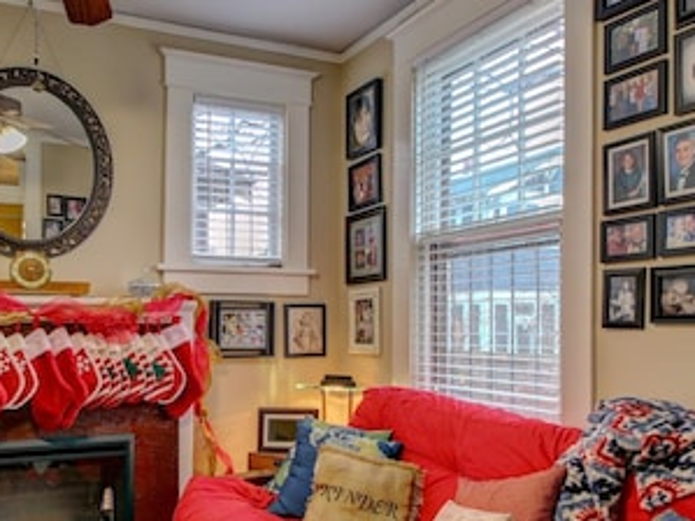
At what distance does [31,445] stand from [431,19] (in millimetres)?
2602

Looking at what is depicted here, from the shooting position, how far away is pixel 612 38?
2.59m

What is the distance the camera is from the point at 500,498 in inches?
82.9

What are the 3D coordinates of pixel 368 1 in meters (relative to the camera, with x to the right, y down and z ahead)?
(0.08, -1.22, 3.62)

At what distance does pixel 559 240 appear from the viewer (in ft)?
9.17

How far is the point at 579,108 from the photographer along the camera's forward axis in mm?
2683

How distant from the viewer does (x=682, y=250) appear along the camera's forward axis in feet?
7.56

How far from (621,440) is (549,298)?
873mm

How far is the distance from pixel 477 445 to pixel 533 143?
1177 millimetres

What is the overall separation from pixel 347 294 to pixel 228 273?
682mm

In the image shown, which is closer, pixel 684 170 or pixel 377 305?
pixel 684 170

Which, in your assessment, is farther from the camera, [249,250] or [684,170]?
[249,250]

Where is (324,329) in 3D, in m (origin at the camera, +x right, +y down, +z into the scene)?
(-0.14, 0.39, 4.07)

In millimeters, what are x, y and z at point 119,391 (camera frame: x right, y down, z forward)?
(-1015, 586, 3124)

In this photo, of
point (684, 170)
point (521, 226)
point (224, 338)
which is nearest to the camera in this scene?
point (684, 170)

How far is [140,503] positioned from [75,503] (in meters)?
0.33

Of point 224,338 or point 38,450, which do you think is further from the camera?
point 224,338

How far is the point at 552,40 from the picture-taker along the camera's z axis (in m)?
2.86

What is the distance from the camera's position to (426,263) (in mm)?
3514

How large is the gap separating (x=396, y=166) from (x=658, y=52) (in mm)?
1463

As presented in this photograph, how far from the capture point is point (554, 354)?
9.10 feet

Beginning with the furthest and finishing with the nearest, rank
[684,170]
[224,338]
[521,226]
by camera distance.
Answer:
[224,338] > [521,226] > [684,170]

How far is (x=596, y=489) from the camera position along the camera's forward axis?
198 centimetres
